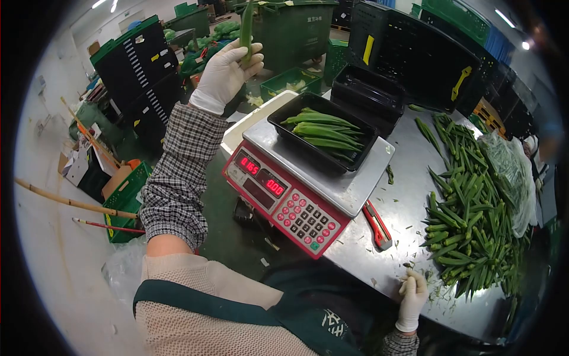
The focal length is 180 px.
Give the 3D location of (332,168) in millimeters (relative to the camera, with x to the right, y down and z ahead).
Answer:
(82, -21, 350)

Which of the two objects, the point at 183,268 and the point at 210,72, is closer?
the point at 183,268

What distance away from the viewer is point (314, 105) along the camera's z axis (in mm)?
407

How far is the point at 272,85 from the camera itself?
78.72 inches

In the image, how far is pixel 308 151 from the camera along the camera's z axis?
369mm

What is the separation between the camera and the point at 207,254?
111.7 cm

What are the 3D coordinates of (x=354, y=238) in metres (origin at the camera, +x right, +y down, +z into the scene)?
(0.144, 0.134, 0.381)

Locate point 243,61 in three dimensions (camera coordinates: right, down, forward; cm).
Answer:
(-7.9, -19.7, 24.9)

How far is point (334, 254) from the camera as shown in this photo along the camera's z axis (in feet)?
1.21

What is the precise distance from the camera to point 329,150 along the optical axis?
34.8 cm

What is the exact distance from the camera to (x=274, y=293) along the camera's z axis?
333 mm

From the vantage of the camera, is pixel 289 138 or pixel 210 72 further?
pixel 289 138

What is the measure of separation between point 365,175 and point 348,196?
0.07 m

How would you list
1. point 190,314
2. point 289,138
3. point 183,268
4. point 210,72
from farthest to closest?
point 289,138 → point 210,72 → point 183,268 → point 190,314

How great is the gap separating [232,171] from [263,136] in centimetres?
11.2

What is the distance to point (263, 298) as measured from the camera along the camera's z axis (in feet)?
0.97

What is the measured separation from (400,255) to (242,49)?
0.53 metres

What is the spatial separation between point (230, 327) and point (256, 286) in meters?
0.18

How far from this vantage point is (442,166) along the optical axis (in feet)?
1.60

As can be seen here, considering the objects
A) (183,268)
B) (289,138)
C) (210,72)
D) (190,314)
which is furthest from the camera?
(289,138)

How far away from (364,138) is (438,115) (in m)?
0.65

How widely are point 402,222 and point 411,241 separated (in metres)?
0.06
